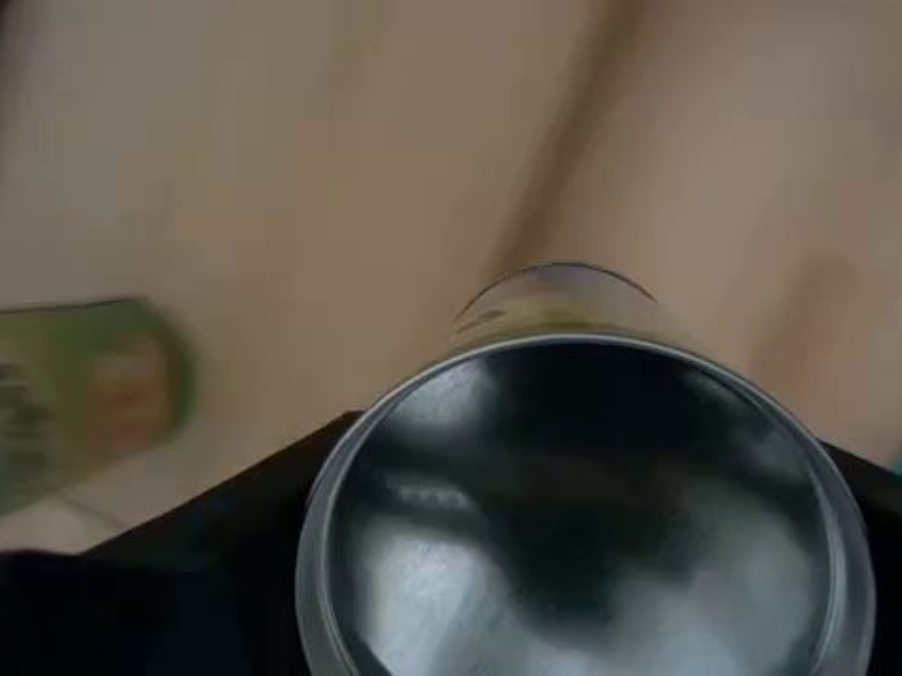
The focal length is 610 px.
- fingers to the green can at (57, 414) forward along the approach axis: 5.6 cm
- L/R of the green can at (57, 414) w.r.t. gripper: left
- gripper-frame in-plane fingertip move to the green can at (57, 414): left: 13.8 cm, down: 2.1 cm
